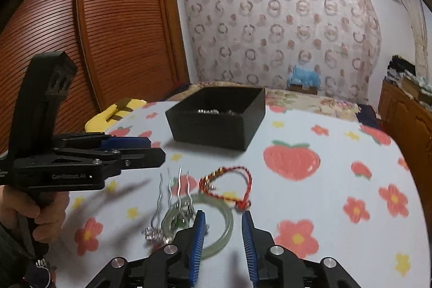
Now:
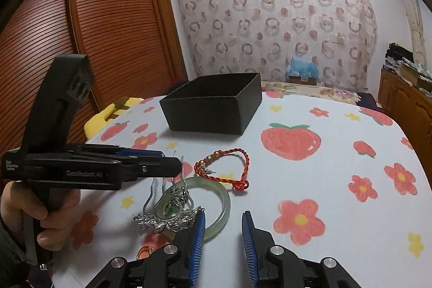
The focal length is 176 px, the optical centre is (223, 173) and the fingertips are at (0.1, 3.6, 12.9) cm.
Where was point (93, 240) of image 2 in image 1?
[98, 248]
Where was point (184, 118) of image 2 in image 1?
[189, 130]
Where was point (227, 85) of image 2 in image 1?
[231, 98]
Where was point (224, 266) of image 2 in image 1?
[225, 276]
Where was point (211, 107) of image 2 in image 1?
[216, 123]
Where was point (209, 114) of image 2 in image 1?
[214, 130]
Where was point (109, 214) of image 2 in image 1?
[114, 223]
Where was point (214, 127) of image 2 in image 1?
[218, 141]
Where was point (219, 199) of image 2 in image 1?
[222, 216]
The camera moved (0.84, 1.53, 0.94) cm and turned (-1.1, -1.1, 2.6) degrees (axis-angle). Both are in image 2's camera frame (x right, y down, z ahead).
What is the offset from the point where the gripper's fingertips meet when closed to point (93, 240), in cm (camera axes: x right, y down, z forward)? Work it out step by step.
Same point in image 1: (98, 248)
Lens distortion: too large to triangulate
Depth by eye ≈ 14.5 cm
Right of the camera ≈ -14.6 cm
Down from the camera ≈ 7.5 cm
From the fingertips = (right, down, depth) - fingertips = (-14.6, 7.5, 14.5) - (0.1, 3.6, 12.9) = (-14.7, 3.9, 1.6) cm
Between the fingers? no
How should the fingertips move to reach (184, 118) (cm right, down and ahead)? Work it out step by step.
Same point in image 1: (189, 130)
Lens distortion: too large to triangulate
Depth by eye ≈ 24.8 cm
Right of the camera ≈ -5.8 cm
Down from the camera ≈ -8.1 cm
From the fingertips = (right, down, depth) - fingertips = (-5.8, -8.1, 24.8) - (0.1, 3.6, 12.9) = (-5.9, -11.7, 11.9) cm
Between the fingers? no
